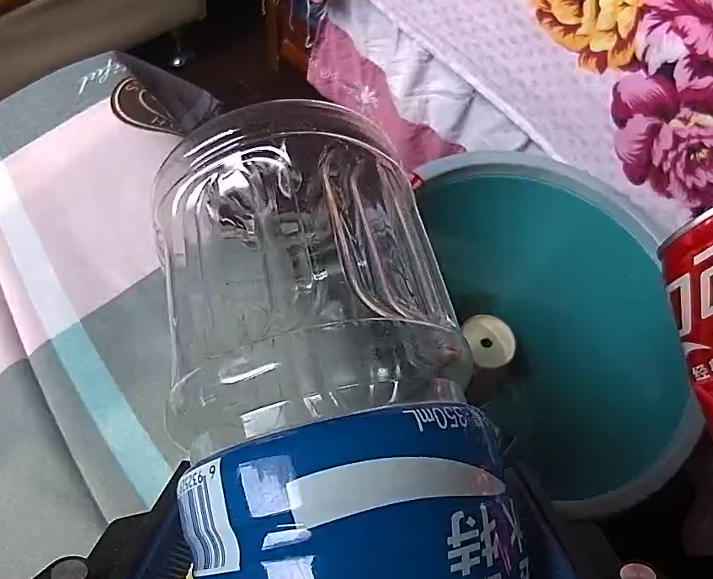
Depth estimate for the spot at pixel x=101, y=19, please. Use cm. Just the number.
77.5
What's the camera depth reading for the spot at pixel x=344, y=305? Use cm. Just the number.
9.7
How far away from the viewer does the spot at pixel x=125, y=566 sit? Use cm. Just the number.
7.3
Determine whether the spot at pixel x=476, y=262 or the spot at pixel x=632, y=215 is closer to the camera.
spot at pixel x=632, y=215
